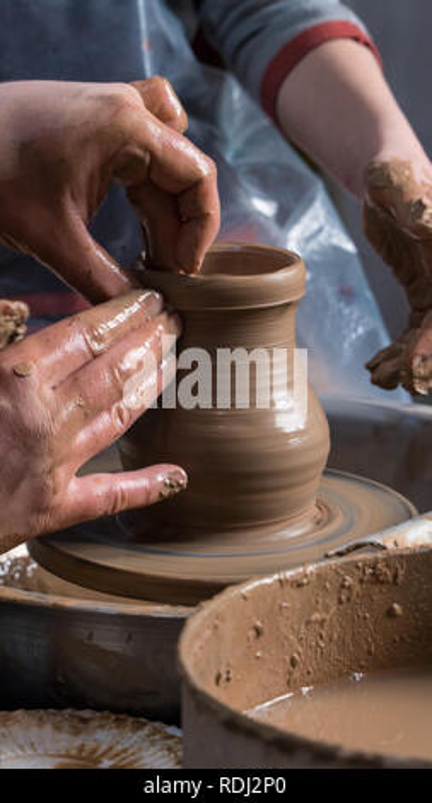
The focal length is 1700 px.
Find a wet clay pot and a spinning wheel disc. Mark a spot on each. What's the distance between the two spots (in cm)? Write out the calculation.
Wet clay pot: pixel (236, 436), depth ≈ 105.0 cm
Spinning wheel disc: pixel (217, 556), depth ≈ 103.8 cm
Difference across the image ≈ 7.4 cm
Depth difference = 105.0 - 103.8 = 1.2 cm
Distance = √(difference across the image² + depth difference²) = √(7.4² + 1.2²) = 7.5 cm
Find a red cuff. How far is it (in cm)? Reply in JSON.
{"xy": [301, 52], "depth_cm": 160.5}
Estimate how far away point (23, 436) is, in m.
0.97
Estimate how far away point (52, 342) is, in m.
0.99
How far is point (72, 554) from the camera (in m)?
1.05
